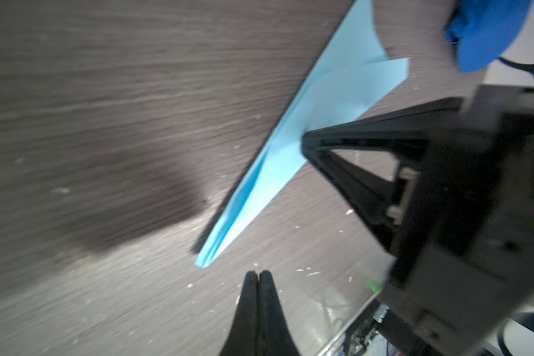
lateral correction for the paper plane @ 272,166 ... right
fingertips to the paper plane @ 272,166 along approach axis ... 0.057m
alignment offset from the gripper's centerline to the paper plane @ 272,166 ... right: 0.013m and up: 0.031m
